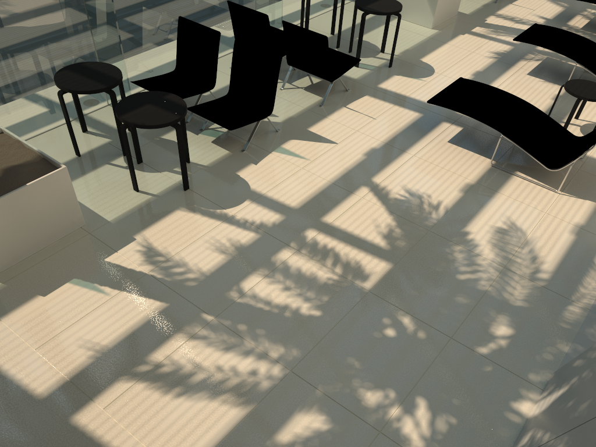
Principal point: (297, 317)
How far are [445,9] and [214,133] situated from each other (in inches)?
214

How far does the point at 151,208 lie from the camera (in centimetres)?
515

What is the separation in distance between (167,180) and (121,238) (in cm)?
101

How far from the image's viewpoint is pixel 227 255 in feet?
15.6

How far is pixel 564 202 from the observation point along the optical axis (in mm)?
5629

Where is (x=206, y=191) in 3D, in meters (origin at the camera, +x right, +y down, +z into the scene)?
(-0.97, -1.35, 5.39)

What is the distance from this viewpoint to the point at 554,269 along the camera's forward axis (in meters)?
4.90

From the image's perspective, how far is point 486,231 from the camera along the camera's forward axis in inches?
206

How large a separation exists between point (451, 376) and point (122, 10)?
220 inches

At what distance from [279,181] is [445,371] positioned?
2.83 meters

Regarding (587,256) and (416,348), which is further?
(587,256)

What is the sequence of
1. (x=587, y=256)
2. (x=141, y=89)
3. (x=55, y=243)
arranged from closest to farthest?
(x=55, y=243), (x=587, y=256), (x=141, y=89)

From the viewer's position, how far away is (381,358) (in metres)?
4.08

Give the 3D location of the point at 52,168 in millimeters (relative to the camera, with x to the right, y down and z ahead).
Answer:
(-2178, -1326, 4504)

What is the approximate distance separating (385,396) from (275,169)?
3094 millimetres

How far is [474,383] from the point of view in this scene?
3.97 m

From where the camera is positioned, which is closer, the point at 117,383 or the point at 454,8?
the point at 117,383

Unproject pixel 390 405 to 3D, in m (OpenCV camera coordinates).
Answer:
(0.69, 0.65, 3.80)

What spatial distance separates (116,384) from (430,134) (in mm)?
4928

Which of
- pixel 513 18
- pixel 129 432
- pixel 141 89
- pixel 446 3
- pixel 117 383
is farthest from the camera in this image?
pixel 513 18

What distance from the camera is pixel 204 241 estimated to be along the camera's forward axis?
4869mm

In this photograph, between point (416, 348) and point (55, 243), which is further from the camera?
point (55, 243)

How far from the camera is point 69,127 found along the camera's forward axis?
213 inches
